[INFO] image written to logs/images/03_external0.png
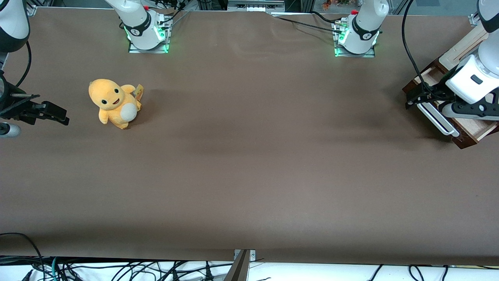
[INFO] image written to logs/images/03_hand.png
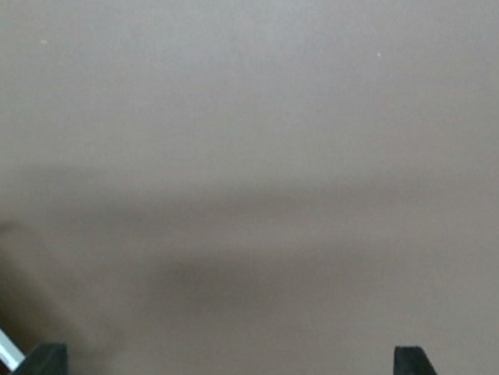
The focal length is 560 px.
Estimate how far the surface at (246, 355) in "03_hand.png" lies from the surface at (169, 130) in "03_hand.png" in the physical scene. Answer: 26.3 cm
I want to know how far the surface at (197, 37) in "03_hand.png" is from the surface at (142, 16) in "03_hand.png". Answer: 5.8 cm
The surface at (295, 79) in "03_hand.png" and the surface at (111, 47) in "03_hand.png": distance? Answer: 18.5 cm
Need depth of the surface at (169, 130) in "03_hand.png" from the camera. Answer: 56.7 cm
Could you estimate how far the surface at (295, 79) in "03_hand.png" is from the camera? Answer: 55.3 cm
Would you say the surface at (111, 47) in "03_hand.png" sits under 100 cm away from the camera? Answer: yes
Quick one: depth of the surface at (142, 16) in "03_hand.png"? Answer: 53.9 cm
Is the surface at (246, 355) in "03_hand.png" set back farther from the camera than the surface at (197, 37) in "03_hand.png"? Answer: yes
